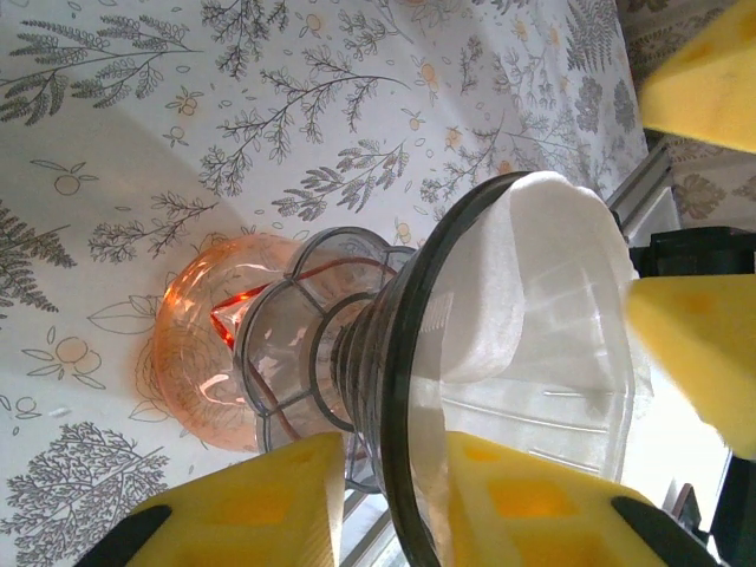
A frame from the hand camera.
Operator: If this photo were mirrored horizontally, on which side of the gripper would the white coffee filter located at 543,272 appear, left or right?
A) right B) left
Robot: B) left
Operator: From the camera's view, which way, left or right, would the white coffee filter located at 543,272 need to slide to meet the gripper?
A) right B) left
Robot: B) left
